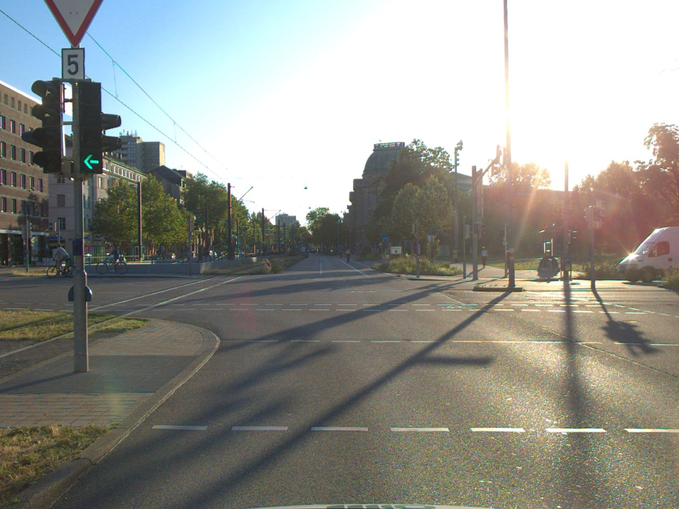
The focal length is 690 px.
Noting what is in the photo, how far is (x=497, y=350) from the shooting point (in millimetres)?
10819

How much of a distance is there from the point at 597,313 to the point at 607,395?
10.6 meters

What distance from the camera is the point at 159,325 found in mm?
14044

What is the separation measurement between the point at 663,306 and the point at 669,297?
128 inches

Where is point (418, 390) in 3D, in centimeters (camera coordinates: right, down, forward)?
(88, 144, 760)

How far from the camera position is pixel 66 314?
56.1ft

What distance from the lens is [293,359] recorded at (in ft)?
32.1

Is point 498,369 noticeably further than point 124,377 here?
Yes

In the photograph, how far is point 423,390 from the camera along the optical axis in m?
7.61

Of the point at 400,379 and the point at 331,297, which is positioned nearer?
the point at 400,379

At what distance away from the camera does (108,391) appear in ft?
24.5

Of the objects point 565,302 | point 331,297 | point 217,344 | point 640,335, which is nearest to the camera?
point 217,344

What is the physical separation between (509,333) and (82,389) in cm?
817

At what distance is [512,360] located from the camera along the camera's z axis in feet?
32.2

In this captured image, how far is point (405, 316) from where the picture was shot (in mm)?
16290

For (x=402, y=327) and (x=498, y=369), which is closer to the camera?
(x=498, y=369)

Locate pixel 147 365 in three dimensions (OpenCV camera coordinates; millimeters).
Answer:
(-2547, 1412, 9148)

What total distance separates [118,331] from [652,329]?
35.4 feet

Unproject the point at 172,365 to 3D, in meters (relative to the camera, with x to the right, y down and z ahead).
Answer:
(-2.23, 1.42, 9.22)

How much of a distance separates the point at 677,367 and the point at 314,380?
5.00 m

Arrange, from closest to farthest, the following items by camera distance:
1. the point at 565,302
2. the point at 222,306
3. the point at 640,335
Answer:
the point at 640,335 → the point at 222,306 → the point at 565,302

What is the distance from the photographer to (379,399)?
732 cm

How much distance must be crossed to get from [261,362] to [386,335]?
356 cm
